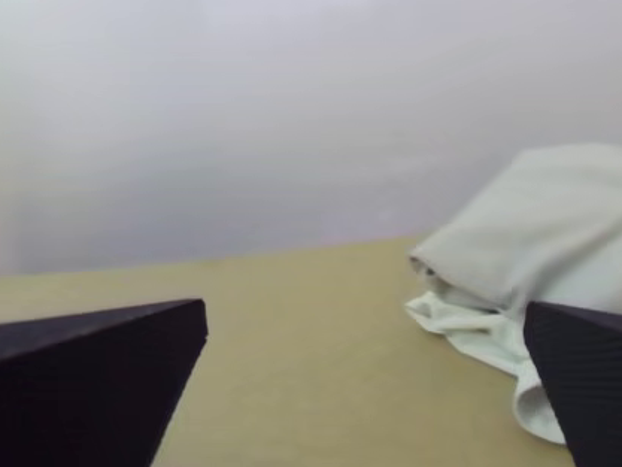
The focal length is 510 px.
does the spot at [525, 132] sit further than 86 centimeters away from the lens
no
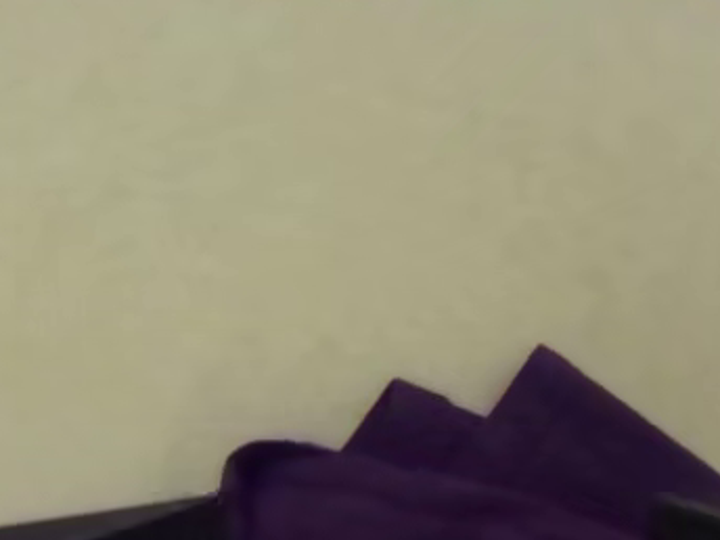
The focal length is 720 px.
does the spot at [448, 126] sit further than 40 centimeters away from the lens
no
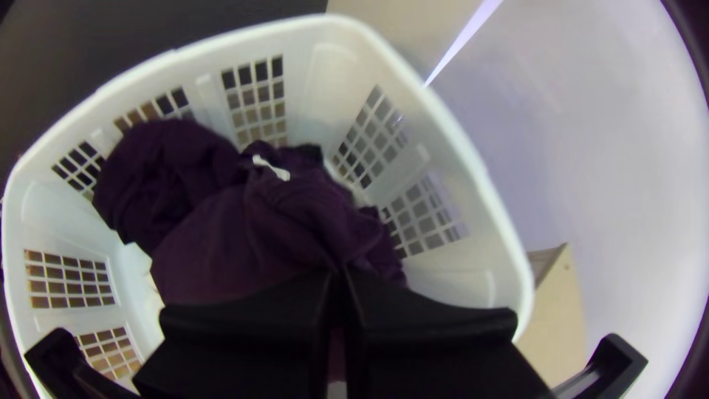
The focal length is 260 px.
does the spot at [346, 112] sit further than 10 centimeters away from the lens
yes
